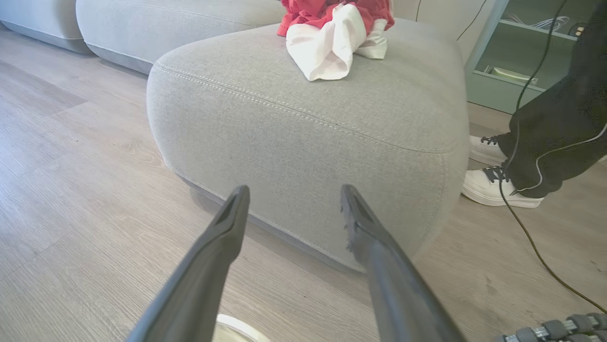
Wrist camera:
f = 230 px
Tell me the distance from the viewpoint to pixel (218,277). Measure in cm. Just the number. 7.4
please estimate depth for the seat near (308,142)
Measure in cm. Just the number. 29.7
What's the camera depth reading for pixel (450,225) in cm? Just the number. 62.3
Between pixel (521,158) and pixel (257,42), what's closest to the camera? pixel (257,42)
In the actual world, pixel (450,225) is how far from pixel (257,42) in cm? Just the number. 65.4
If I'm looking through this camera, how far away is pixel (503,174) in cm? Just the number. 68.2
